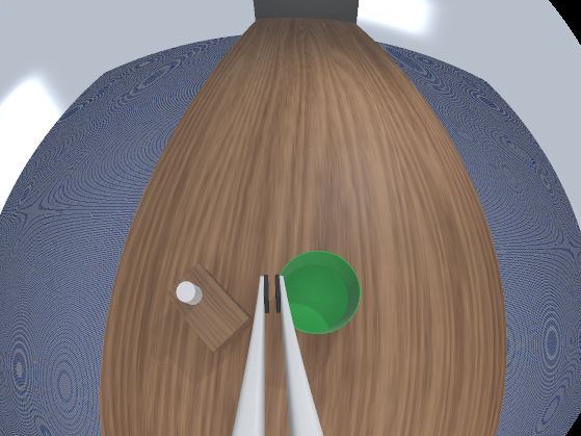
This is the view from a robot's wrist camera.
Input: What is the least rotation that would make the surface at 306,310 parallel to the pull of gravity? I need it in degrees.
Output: 90 deg.
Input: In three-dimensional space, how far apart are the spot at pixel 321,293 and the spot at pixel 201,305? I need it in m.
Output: 0.135 metres.
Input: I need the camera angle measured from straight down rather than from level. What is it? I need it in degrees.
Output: 29 deg.
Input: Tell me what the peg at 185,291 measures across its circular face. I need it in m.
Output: 0.021 metres.
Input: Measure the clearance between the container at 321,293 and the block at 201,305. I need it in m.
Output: 0.032 metres.
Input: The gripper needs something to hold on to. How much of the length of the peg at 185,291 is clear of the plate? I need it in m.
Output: 0.020 metres.
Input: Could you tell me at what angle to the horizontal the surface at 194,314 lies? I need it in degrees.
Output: 0 deg.
